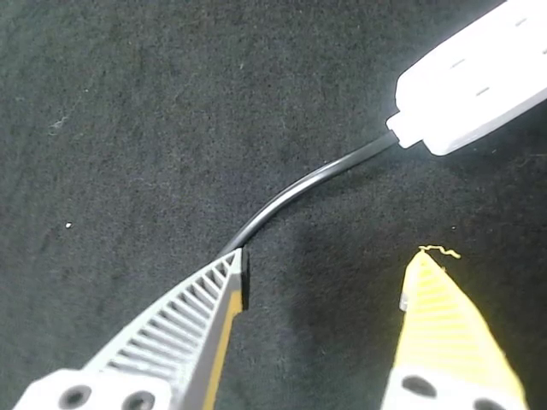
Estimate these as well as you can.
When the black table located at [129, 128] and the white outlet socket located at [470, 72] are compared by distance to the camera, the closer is the white outlet socket.
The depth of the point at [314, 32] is 6 inches.
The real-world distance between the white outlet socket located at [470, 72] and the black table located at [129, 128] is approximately 5 inches.
